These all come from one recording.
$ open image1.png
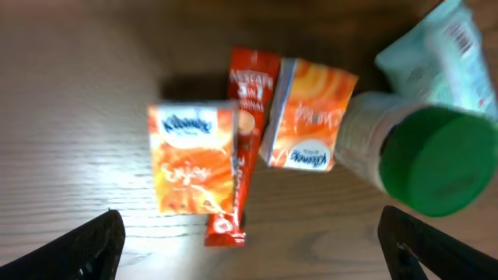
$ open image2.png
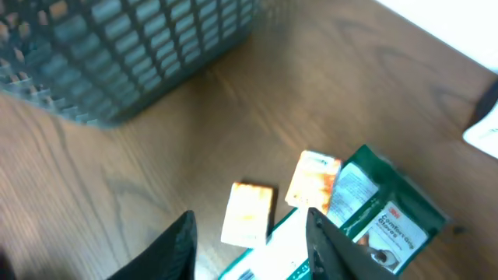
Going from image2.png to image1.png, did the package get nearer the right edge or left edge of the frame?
left edge
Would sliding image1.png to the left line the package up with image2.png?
no
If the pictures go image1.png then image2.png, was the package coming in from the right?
no
